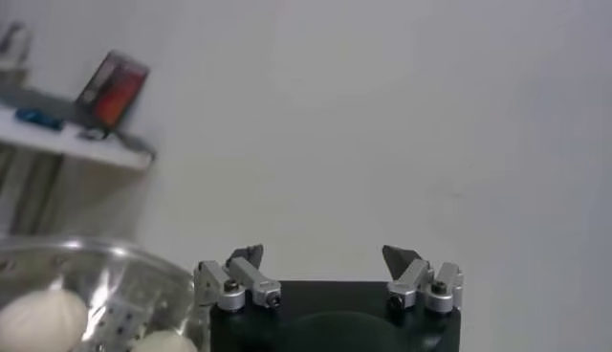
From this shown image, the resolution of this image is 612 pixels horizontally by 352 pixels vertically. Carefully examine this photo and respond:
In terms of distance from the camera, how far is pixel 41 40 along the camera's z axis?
4.193ft

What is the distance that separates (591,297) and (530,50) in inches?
11.26

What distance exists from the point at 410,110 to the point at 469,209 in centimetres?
16.5

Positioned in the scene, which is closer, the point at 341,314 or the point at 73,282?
the point at 341,314

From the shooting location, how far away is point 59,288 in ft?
1.239

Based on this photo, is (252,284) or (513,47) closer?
(252,284)

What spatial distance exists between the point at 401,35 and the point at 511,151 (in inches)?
9.75

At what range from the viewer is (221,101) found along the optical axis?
746mm

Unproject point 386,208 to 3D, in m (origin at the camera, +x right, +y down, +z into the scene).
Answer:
(0.112, 0.044, 0.454)

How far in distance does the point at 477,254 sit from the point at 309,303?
0.304 metres

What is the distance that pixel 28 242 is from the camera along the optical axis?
34.0 centimetres

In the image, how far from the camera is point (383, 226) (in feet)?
1.481

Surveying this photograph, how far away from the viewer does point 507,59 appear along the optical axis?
396mm

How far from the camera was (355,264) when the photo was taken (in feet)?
1.523

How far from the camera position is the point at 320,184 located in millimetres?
530

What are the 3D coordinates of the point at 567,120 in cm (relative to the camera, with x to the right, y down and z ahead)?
(29.0, -6.4, 34.9)

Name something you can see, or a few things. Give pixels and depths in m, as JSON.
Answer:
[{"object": "baozi", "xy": [42, 317], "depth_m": 0.296}]

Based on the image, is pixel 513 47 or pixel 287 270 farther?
pixel 287 270
